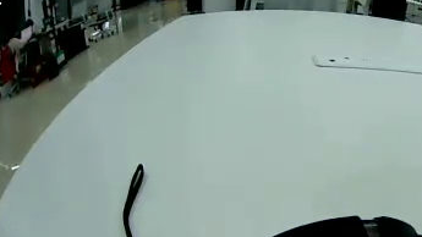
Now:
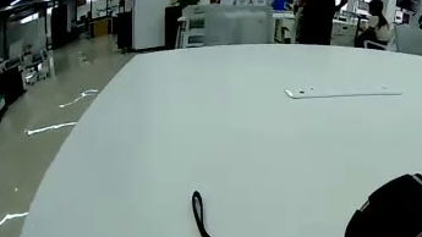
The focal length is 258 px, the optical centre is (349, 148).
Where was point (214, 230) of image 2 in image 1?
[143, 211]
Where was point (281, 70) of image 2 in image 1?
[323, 37]
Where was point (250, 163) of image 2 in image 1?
[220, 137]
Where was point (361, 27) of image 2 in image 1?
out of view
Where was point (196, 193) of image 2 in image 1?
[140, 166]
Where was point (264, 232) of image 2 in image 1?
[187, 229]
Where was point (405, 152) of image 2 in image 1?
out of view
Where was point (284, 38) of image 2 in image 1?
[356, 13]
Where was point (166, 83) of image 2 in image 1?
[193, 44]
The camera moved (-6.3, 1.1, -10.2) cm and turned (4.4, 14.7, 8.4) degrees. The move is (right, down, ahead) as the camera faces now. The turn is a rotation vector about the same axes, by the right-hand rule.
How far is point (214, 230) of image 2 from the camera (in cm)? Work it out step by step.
Match in image 1: (143, 211)
Lens distortion: too large to triangulate
Depth ~ 20.2 cm
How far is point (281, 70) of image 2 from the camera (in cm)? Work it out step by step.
Match in image 1: (323, 37)
Lens distortion: too large to triangulate
Depth ~ 66.2 cm
